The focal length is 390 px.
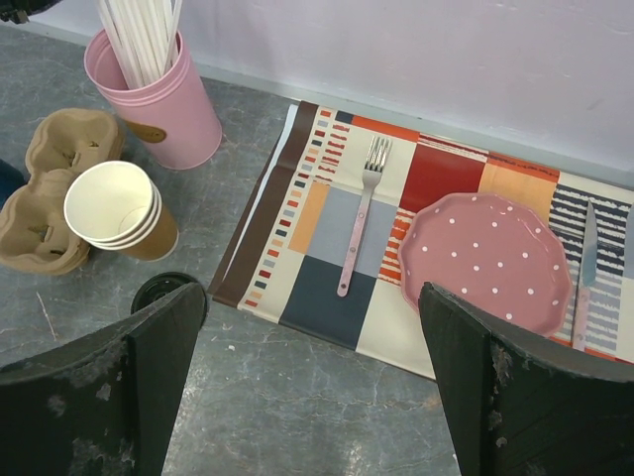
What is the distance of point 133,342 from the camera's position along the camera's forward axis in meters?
0.093

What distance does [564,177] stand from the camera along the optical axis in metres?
0.495

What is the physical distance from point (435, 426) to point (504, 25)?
431 millimetres

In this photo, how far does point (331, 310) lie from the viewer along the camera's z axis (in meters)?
0.454

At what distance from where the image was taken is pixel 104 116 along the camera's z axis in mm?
488

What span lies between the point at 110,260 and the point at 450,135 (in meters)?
0.489

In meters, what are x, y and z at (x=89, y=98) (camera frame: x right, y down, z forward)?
(-0.339, -0.210, 0.576)

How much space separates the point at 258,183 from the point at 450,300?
0.423 m

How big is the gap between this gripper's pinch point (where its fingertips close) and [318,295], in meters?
0.316

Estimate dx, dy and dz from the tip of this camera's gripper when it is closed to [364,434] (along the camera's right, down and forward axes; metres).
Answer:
(0.054, 0.188, 0.262)

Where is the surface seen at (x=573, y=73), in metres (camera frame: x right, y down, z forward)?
(0.288, -0.184, 0.427)

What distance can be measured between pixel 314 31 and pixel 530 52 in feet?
0.832

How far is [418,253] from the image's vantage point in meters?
0.467

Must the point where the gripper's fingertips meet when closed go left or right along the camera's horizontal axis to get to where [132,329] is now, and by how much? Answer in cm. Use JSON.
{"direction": "left", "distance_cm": 4.5}

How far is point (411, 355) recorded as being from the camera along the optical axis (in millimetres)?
432

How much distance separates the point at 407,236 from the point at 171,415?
379mm

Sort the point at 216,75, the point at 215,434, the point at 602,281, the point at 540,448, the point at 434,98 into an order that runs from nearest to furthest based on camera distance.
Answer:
1. the point at 540,448
2. the point at 215,434
3. the point at 602,281
4. the point at 434,98
5. the point at 216,75

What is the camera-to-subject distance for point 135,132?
454 mm

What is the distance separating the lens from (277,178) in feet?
1.693

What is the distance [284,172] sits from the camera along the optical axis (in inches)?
20.44

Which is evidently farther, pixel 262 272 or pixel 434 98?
pixel 434 98

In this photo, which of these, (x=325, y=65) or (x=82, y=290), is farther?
(x=325, y=65)

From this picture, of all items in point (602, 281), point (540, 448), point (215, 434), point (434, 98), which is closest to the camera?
point (540, 448)

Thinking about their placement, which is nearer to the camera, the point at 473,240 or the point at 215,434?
the point at 215,434

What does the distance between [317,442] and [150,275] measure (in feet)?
0.912

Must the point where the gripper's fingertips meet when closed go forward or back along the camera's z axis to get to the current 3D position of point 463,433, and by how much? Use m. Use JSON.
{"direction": "back", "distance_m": 0.041}

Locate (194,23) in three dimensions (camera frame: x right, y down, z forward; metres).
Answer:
(-0.170, -0.304, 0.541)
